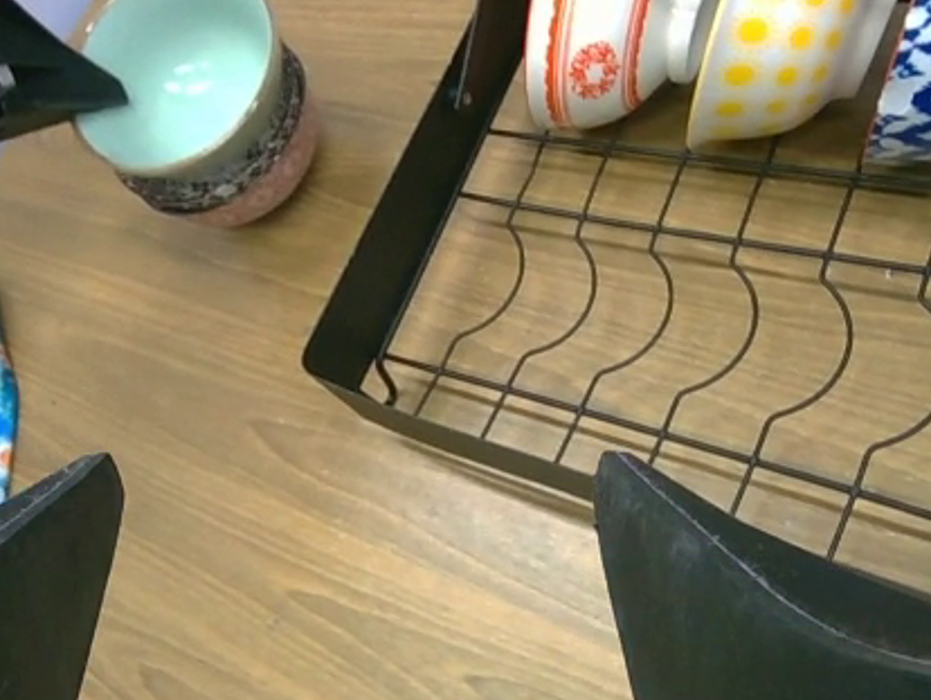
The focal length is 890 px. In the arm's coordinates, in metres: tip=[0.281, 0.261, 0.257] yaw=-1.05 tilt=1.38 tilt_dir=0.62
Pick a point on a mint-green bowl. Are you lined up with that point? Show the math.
Mint-green bowl: pixel (190, 39)
Going straight down, the gripper lands at: (644, 671)
Gap right in the image ≈ -0.174 m
Gap up in the image ≈ 0.321 m
Image right, in the arm's axes = (cos(yaw), sin(yaw)) = (cos(-1.05), sin(-1.05)) = (0.498, -0.867)
Image up, in the arm's axes = (-sin(yaw), cos(yaw)) = (0.867, 0.498)
Move = gap right × image right + gap up × image up = -0.174 × (0.498, -0.867) + 0.321 × (0.867, 0.498) = (0.192, 0.311) m
New position = tip + move = (0.281, 0.261) + (0.192, 0.311) = (0.473, 0.572) m
Length of the move = √(0.192² + 0.311²) = 0.365 m
Lined up (within 0.02 m)? 0.365 ≥ 0.02, so no
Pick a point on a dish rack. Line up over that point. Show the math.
Dish rack: pixel (844, 345)
Going straight down, the gripper lands at: (644, 671)
Gap right in the image ≈ 0.097 m
Gap up in the image ≈ 0.117 m
Image right, in the arm's axes = (cos(yaw), sin(yaw)) = (cos(-1.05), sin(-1.05)) = (0.498, -0.867)
Image up, in the arm's axes = (-sin(yaw), cos(yaw)) = (0.867, 0.498)
Move = gap right × image right + gap up × image up = 0.097 × (0.498, -0.867) + 0.117 × (0.867, 0.498) = (0.150, -0.026) m
New position = tip + move = (0.281, 0.261) + (0.150, -0.026) = (0.431, 0.235) m
Length of the move = √(0.150² + (-0.026)²) = 0.152 m
Lined up already (within 0.02 m)? 0.152 ≥ 0.02, so no
